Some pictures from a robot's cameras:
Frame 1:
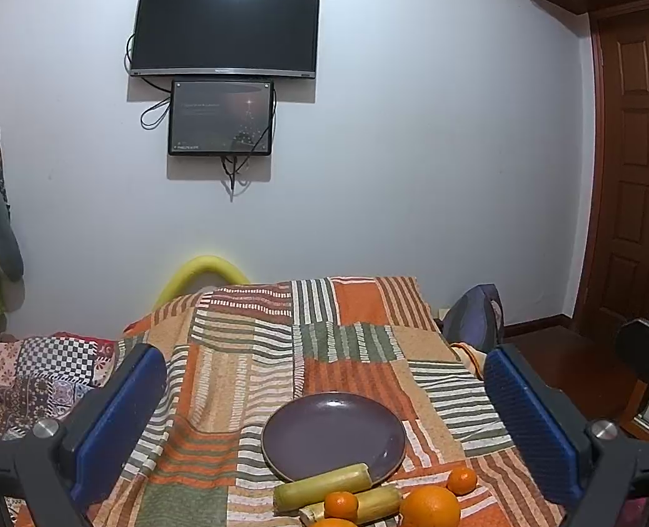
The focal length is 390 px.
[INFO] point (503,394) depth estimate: 0.10 meters
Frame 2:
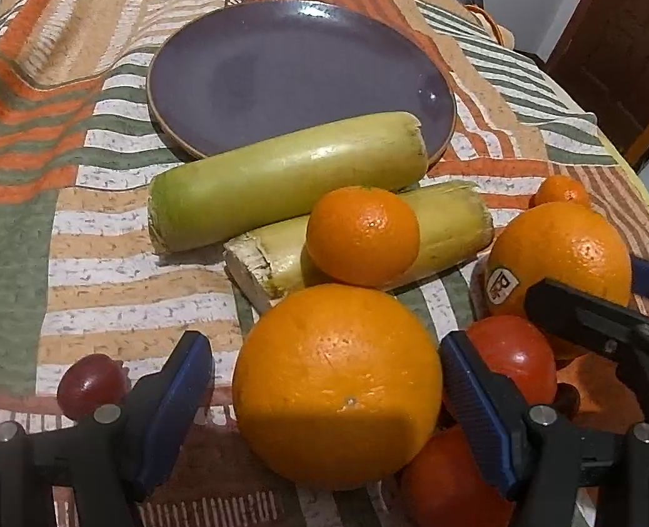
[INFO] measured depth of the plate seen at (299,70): 0.23 meters
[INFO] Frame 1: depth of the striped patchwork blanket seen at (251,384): 0.63 meters
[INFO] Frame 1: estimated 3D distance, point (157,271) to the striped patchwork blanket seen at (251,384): 1.03 meters
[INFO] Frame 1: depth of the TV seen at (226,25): 1.22 meters
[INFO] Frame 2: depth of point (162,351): 0.13 meters
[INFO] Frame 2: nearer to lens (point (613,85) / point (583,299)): point (583,299)
